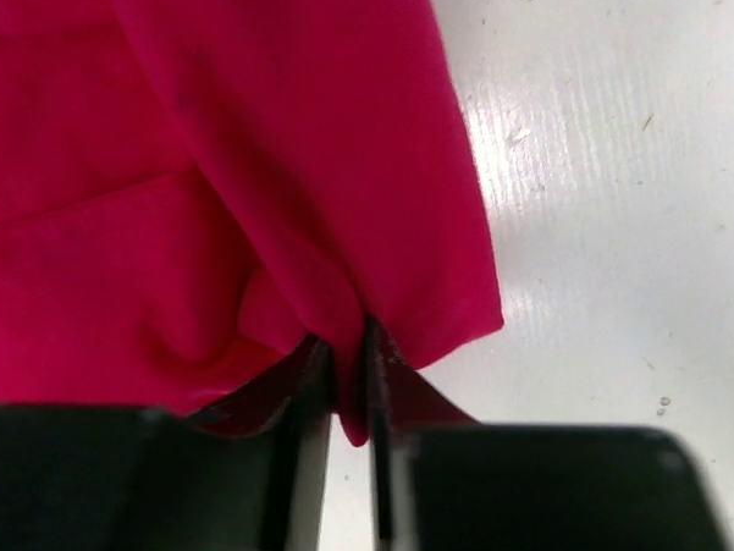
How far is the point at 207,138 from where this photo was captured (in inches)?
5.17

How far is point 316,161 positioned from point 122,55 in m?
0.061

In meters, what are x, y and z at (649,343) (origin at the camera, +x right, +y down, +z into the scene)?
(0.110, 0.027, 0.184)

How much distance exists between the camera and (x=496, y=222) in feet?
0.532

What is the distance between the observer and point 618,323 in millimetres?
179

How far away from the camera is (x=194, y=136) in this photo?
0.132m

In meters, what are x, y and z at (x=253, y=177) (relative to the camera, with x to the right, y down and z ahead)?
(-0.032, -0.027, 0.133)

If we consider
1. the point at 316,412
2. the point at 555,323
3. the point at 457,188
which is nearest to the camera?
the point at 316,412

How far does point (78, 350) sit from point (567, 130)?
6.80 inches

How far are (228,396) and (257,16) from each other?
0.313ft

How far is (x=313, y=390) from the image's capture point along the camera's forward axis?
0.093 meters

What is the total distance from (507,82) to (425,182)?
0.143ft

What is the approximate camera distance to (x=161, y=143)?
0.139 meters

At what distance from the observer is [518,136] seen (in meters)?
0.153

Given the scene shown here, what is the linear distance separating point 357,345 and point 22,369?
11.1 cm

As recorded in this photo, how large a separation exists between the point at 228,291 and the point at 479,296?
8.0 cm

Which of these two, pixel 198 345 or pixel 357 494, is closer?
pixel 198 345

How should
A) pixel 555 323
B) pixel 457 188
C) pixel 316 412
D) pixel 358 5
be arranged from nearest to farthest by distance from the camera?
pixel 316 412, pixel 358 5, pixel 457 188, pixel 555 323

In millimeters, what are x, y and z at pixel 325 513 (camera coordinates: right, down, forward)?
(-17, 98, 196)

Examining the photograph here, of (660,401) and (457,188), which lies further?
(660,401)

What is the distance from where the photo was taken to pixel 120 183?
142 millimetres

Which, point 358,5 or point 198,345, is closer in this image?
point 358,5

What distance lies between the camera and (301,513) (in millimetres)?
81
